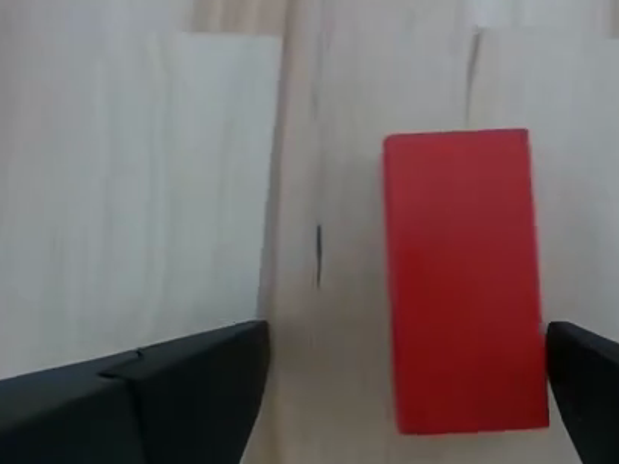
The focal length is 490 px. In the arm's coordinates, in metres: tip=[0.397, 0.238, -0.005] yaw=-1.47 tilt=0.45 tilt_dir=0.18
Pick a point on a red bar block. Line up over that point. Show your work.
Red bar block: pixel (463, 279)
Going straight down, the gripper lands at: (406, 346)
Gap right in the picture ≈ 0.009 m
Gap up in the picture ≈ 0.014 m
Picture right, in the arm's axes = (cos(yaw), sin(yaw)) = (cos(-1.47), sin(-1.47)) = (0.101, -0.995)
Picture up, in the arm's axes = (-sin(yaw), cos(yaw)) = (0.995, 0.101)
Move = gap right × picture right + gap up × picture up = 0.009 × (0.101, -0.995) + 0.014 × (0.995, 0.101) = (0.015, -0.008) m
Target = tip + move = (0.397, 0.238) + (0.015, -0.008) = (0.412, 0.230) m
Distance to move = √(0.015² + (-0.008)²) = 0.017 m
Already lined up (within 0.02 m)? 0.017 < 0.02, so yes
